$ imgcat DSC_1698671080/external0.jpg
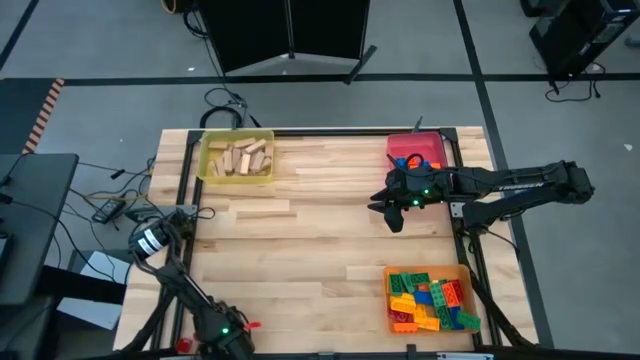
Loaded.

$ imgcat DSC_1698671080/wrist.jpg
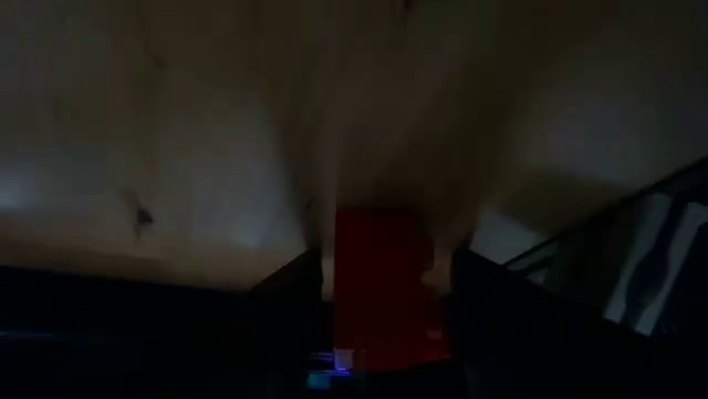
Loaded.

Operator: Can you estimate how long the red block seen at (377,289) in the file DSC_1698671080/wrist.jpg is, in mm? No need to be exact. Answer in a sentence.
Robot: The real-world length of the red block seen at (377,289) in the file DSC_1698671080/wrist.jpg comes to approximately 37 millimeters.
